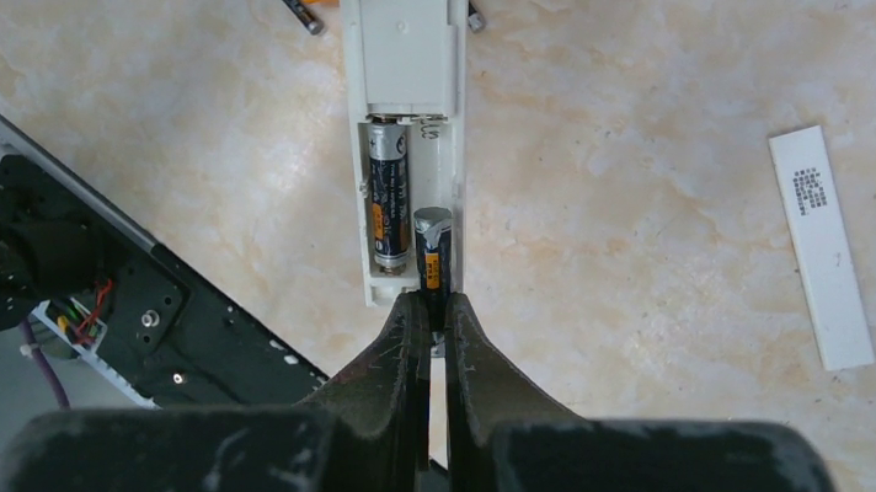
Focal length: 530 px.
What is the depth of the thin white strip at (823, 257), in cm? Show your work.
Actual size ~ 15.0 cm
Edges: (794, 133), (850, 367)
Size in pixels = sqrt((850 - 794)**2 + (367 - 133)**2) = 241 px
Distance from the camera = focal length * actual size / size in pixels = 530 * 15.0 / 241 = 33.0 cm
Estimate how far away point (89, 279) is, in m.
0.418
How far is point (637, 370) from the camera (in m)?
0.359
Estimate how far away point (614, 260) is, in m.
0.353
